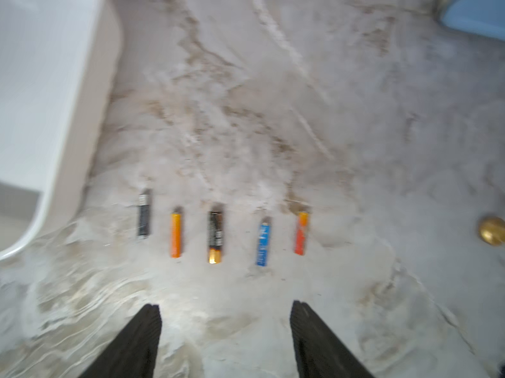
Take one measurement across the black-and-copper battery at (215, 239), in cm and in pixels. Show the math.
Real span: about 5.1 cm
Endpoints: (215, 210), (215, 263)
Span in pixels = 263 - 210 = 53 px
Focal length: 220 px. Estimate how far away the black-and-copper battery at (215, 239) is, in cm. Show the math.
Depth = focal length * real span / span in pixels = 220 * 5.1 / 53 = 21.2 cm
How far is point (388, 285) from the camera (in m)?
0.24
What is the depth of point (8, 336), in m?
0.22
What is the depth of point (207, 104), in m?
0.23
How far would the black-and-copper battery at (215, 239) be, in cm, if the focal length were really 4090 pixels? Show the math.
Depth = focal length * real span / span in pixels = 4090 * 5.1 / 53 = 393.6 cm
